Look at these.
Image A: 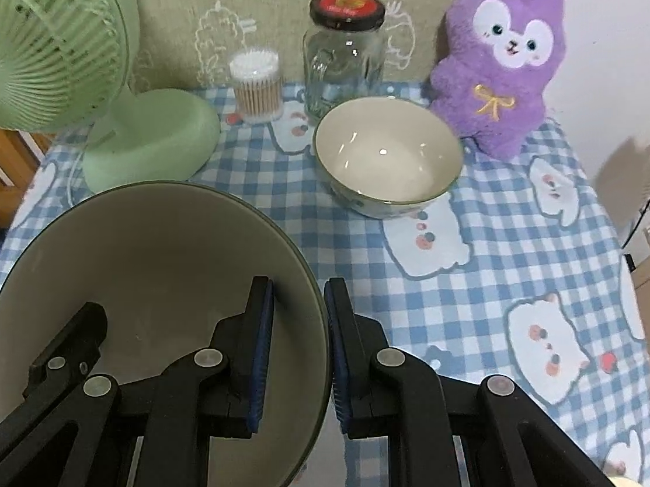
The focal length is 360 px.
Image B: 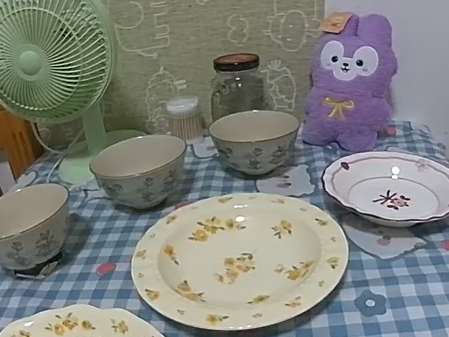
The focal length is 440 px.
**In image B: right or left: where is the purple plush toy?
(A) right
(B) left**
A

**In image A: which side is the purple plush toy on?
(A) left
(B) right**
B

